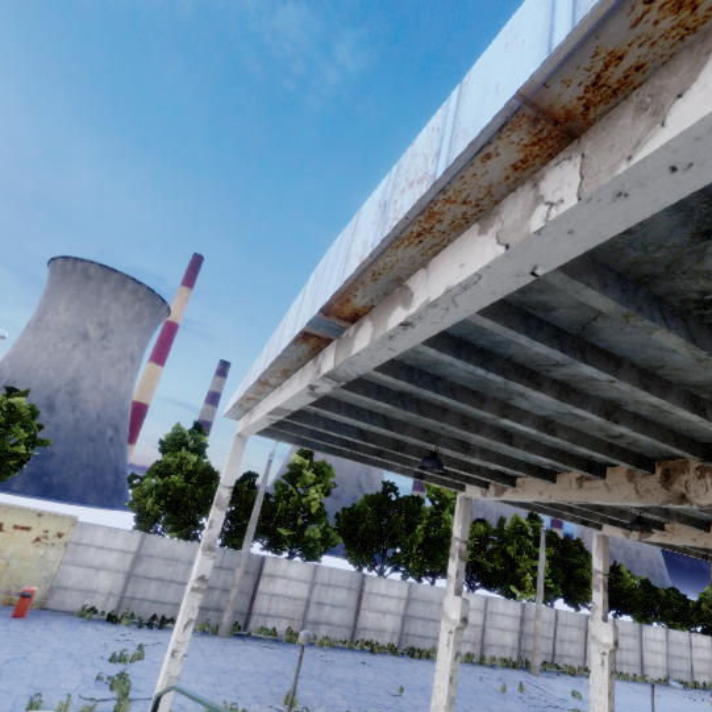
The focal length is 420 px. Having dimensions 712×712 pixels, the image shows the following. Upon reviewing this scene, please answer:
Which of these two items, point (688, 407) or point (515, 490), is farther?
point (515, 490)

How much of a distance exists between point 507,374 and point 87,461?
8668cm

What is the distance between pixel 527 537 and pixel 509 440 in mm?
32067

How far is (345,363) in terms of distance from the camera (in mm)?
4377

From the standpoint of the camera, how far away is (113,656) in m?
14.1

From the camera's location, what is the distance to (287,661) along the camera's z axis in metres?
17.9

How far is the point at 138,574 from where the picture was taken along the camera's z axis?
63.6 ft

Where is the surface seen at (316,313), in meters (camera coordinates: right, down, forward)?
(-0.41, -0.42, 4.38)

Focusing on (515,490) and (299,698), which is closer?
(515,490)

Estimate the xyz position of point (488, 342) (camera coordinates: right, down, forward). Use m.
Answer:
(1.64, -0.15, 5.21)

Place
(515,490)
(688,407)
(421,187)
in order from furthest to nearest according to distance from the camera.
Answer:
(515,490)
(688,407)
(421,187)

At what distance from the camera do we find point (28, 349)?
77.7m

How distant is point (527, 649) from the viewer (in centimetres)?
2672

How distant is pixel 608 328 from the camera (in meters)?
4.21

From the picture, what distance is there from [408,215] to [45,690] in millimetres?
16382

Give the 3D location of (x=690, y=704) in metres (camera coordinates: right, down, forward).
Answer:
(21.47, 22.44, 25.76)

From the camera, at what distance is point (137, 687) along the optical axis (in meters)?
12.7

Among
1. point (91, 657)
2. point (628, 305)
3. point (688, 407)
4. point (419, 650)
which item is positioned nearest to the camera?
point (628, 305)

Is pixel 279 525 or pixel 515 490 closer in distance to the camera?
pixel 515 490

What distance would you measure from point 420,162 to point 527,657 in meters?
33.5

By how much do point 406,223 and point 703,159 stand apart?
62.6 inches

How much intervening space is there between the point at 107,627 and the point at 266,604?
7.26 metres

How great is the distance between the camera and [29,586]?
17773 mm
